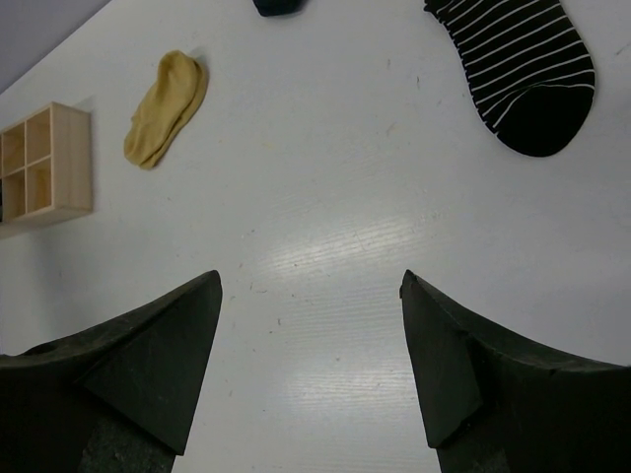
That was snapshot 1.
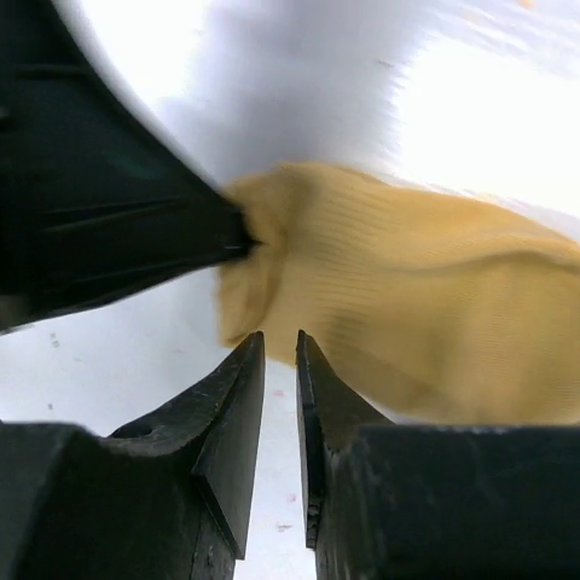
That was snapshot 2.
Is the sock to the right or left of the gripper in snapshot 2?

right

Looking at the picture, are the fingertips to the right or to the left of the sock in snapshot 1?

left

